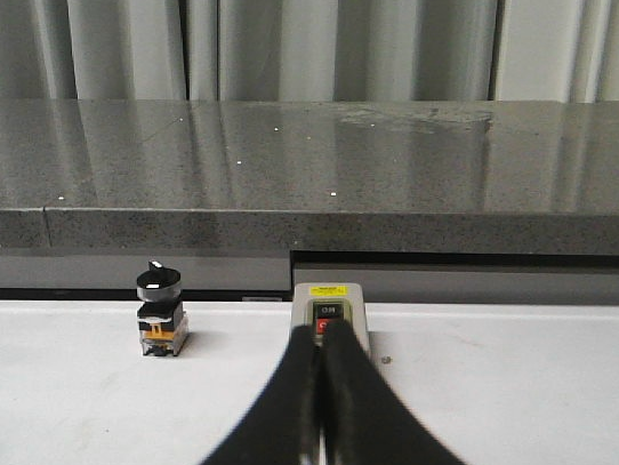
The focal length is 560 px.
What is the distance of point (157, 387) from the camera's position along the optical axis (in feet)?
1.41

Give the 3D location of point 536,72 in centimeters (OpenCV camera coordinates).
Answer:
(43.4, -30.6, 106.9)

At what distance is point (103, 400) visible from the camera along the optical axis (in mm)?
419

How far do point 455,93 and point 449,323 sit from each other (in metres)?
0.73

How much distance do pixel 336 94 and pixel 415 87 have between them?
15.7 centimetres

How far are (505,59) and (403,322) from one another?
74.7 centimetres

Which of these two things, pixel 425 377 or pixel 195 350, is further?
pixel 195 350

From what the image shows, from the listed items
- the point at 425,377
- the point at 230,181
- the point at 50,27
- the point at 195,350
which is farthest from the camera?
the point at 50,27

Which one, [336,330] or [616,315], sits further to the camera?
[616,315]

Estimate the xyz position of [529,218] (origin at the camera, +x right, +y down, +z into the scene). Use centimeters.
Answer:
(19.4, -1.2, 49.6)

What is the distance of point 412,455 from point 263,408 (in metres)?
0.02

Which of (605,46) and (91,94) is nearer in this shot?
(605,46)

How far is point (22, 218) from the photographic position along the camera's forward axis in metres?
0.52

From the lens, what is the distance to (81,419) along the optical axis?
1.316ft

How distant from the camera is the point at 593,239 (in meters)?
0.50

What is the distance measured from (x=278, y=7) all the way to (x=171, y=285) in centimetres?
80.7

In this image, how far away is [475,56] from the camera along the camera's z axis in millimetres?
1077

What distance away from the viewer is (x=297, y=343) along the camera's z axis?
0.10 meters

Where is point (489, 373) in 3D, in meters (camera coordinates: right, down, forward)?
(0.140, 0.109, 0.444)

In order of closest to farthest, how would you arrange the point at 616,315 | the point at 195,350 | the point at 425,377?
the point at 425,377, the point at 195,350, the point at 616,315

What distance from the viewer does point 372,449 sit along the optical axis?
0.232 ft

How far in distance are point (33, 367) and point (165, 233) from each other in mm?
151

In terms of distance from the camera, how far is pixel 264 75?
3.749ft
